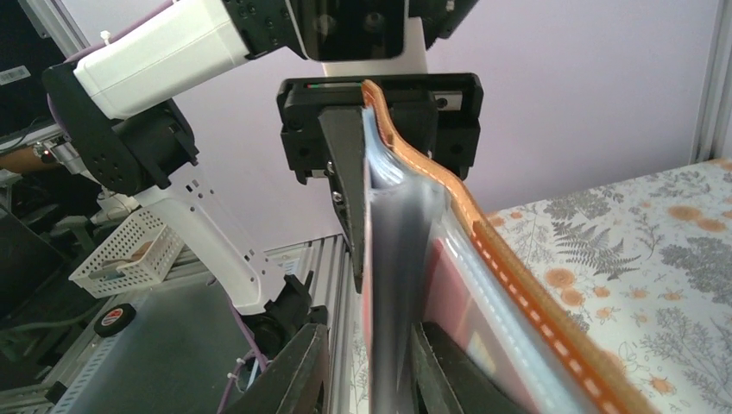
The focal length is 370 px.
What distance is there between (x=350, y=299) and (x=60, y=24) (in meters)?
0.657

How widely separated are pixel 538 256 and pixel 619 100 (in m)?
0.323

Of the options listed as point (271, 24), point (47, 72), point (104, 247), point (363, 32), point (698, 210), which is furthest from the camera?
point (104, 247)

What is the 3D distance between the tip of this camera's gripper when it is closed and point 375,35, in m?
0.123

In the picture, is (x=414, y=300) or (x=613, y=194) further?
(x=613, y=194)

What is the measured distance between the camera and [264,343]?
48.4 centimetres

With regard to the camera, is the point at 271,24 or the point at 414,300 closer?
the point at 414,300

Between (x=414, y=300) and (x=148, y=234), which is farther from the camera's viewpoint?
(x=148, y=234)

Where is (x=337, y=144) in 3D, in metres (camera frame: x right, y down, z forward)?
(-0.013, -0.028, 0.156)

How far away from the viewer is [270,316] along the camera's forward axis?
461 mm

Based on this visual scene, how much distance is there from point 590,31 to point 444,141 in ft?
1.854

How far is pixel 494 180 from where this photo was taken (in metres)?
0.739

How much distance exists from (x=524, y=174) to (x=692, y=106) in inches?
11.94

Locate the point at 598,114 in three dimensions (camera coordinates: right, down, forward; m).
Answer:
(0.418, -0.174, 0.664)

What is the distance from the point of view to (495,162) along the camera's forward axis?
0.718 metres

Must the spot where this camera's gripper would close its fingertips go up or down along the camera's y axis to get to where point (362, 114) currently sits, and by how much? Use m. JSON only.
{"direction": "up", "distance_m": 0.075}

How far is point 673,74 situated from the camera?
626 millimetres

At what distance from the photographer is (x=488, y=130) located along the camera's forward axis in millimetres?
683

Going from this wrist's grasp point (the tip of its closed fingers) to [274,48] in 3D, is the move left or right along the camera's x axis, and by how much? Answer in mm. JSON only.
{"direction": "left", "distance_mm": 65}

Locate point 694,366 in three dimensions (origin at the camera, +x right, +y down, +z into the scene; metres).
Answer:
(0.360, 0.171, 0.404)

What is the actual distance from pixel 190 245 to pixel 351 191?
0.345m

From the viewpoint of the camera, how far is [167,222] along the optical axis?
1.336ft

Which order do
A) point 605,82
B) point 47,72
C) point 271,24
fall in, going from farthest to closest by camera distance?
1. point 605,82
2. point 47,72
3. point 271,24

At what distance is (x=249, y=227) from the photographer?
32.13 inches

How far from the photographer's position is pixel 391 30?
15.2 cm

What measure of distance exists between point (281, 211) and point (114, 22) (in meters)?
0.435

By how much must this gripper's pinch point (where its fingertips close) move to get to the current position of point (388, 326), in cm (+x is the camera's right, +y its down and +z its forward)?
(0.4, -0.2, 0.7)
